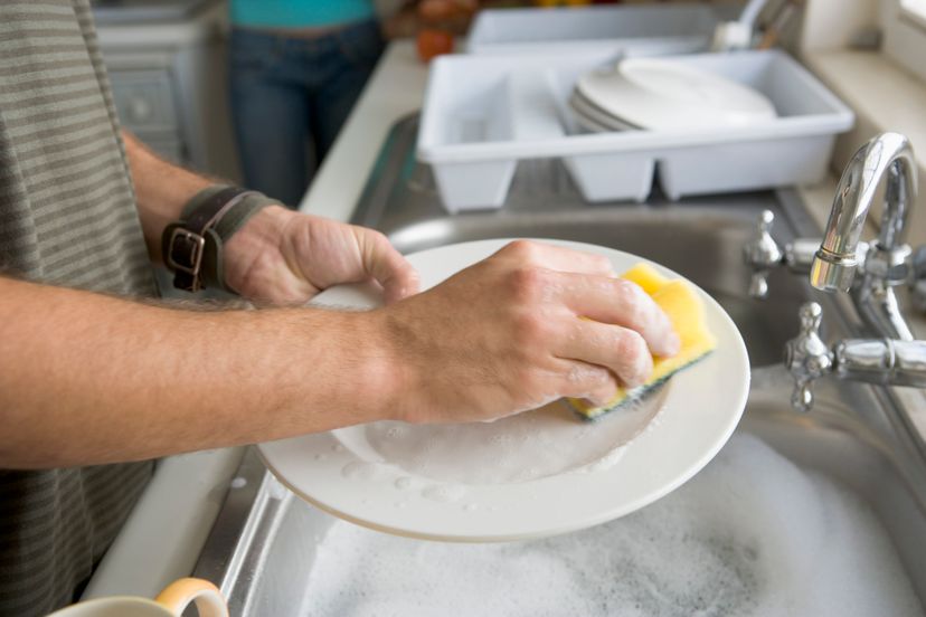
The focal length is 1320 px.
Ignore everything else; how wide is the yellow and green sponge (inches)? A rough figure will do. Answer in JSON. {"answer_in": 3}
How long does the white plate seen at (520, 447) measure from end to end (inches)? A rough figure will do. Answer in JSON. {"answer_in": 10}
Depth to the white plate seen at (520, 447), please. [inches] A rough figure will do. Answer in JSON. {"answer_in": 31}
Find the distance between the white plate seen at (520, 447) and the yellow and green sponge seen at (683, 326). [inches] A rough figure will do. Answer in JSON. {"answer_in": 5}
